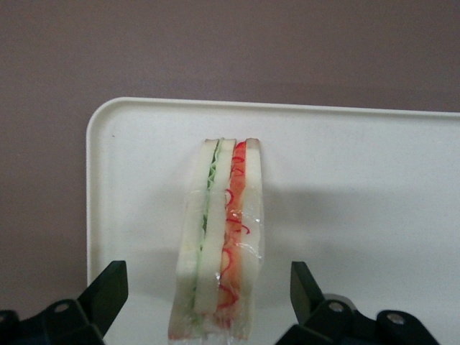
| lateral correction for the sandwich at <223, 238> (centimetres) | 0.7 to the right |
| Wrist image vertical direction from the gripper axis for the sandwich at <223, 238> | up |
